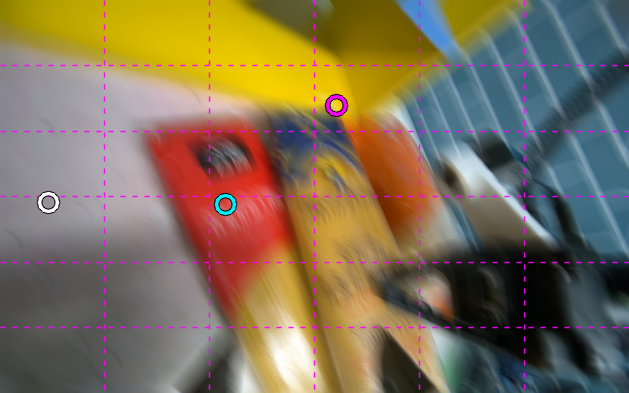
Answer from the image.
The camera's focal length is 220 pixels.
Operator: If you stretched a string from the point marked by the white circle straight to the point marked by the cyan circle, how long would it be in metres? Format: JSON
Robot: {"value_m": 0.089}
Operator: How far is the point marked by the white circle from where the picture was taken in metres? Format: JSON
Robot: {"value_m": 0.118}
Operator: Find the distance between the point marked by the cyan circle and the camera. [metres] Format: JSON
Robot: {"value_m": 0.148}
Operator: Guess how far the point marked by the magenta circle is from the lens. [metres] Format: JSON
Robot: {"value_m": 0.304}
